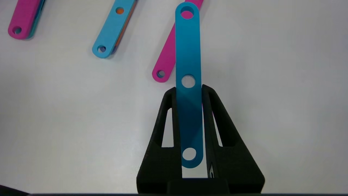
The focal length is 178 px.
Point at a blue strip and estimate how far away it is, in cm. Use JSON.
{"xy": [187, 41], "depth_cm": 13.1}
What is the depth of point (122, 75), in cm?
20.1
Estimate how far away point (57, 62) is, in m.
0.198
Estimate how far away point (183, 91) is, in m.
0.128
